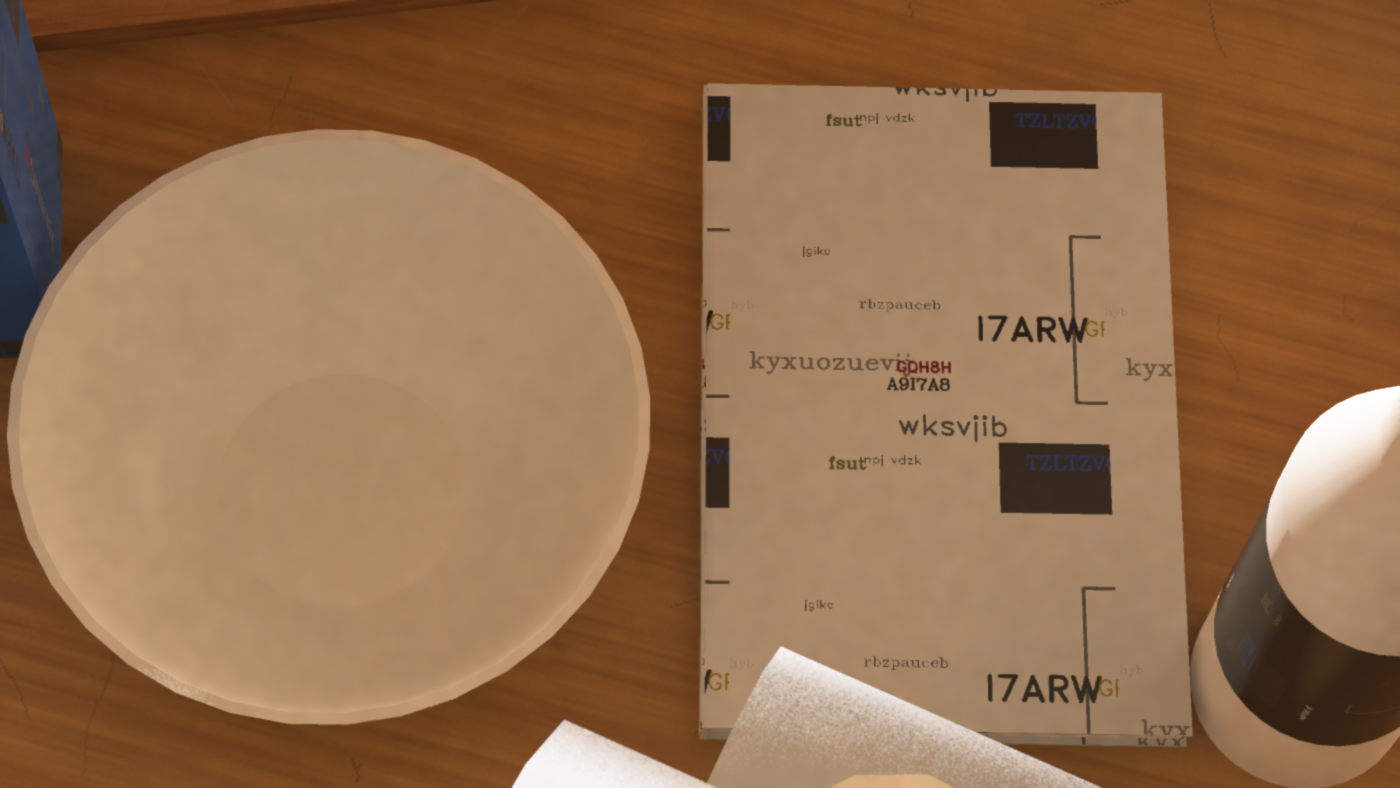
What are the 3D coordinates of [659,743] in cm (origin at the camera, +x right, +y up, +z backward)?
(-1.1, -9.4, -96.6)

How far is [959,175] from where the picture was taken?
1021mm

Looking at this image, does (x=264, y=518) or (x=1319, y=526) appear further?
(x=264, y=518)

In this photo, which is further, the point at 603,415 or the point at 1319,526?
the point at 603,415

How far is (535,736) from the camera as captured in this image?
96.5 cm

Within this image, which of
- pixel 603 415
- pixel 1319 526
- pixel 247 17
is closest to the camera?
pixel 1319 526

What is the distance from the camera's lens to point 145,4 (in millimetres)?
1034

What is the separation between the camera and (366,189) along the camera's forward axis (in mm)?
982

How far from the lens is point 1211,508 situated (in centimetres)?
99.7

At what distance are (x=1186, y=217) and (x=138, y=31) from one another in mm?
306

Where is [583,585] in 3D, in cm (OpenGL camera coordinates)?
(-3.0, -4.9, -92.2)

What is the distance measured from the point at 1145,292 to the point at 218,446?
0.860 ft

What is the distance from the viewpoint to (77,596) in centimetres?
91.8

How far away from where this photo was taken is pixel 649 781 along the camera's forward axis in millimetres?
477

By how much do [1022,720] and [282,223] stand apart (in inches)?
9.57

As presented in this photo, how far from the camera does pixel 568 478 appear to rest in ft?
3.186

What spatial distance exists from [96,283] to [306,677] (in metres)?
0.120
